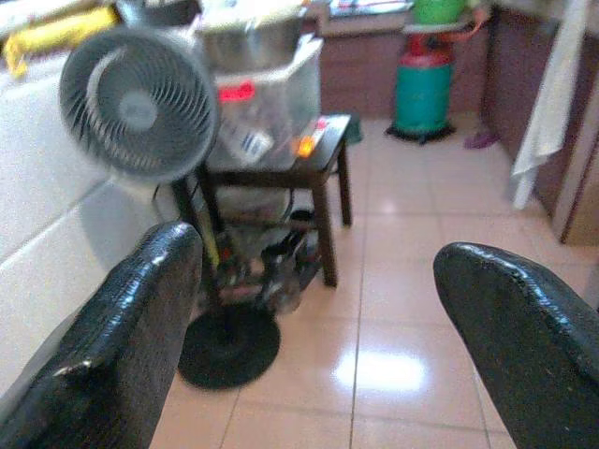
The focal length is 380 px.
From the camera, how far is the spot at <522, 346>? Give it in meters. 0.070 meters
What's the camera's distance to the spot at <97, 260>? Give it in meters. 0.833 meters
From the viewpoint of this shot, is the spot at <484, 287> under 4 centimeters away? No
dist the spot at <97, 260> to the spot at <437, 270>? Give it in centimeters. 87.8 centimeters
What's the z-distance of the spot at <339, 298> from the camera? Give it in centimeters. 115.3 centimeters
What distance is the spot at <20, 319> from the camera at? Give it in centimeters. 66.6 centimeters
